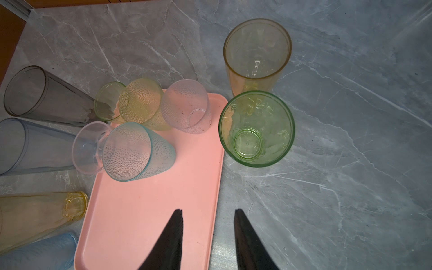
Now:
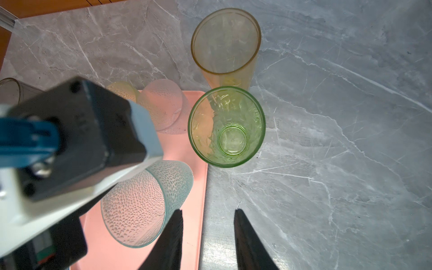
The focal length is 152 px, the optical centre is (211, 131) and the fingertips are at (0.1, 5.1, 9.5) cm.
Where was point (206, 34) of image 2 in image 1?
[237, 40]
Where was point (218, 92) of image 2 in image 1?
[249, 95]
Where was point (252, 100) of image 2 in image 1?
[282, 106]
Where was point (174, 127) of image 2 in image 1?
[197, 126]
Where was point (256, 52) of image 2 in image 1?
[286, 62]
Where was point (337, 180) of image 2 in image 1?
[347, 188]
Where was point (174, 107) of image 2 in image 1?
[191, 107]
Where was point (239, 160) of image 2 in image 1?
[259, 162]
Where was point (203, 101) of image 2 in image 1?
[234, 102]
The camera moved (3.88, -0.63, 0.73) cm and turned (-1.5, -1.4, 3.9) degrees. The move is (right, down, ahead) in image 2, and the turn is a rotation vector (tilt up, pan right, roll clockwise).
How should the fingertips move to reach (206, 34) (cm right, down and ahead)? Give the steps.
Same point in image 1: (237, 40)
Lens distortion: small
With the camera's turn undone = (237, 40) rotated by (1.5, 1.4, -3.9) degrees = (235, 32)
Parallax in x = 235 - 206 = 29 px
Pixels from centre = 235 - 211 = 24 px
Depth = (focal length × move right - pixels from centre × move ahead) / parallax = (152 × 3.88 - 24 × 0.73) / 29 = (589.76 - 17.52) / 29 = 572.24 / 29 = 19.7 cm
Right of the camera ≈ -0.6 cm
Down from the camera ≈ -11.8 cm
Offset = (right, down, depth) - fingertips = (-0.6, -11.8, 19.7) - (0.1, 5.1, 9.5) = (-0.7, -16.9, 10.2) cm
Between the fingers? no
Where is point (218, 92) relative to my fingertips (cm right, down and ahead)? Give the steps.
Same point in image 1: (249, 95)
Lens distortion: small
With the camera's turn undone = (249, 95) rotated by (1.5, 1.4, -3.9) degrees = (251, 88)
Parallax in x = 251 - 218 = 33 px
Pixels from centre = 251 - 211 = 40 px
Depth = (focal length × move right - pixels from centre × move ahead) / parallax = (152 × 3.88 - 40 × 0.73) / 33 = (589.76 - 29.2) / 33 = 560.56 / 33 = 17.0 cm
Right of the camera ≈ 0.8 cm
Down from the camera ≈ -4.1 cm
Offset = (right, down, depth) - fingertips = (0.8, -4.1, 17.0) - (0.1, 5.1, 9.5) = (0.7, -9.2, 7.5) cm
Between the fingers? no
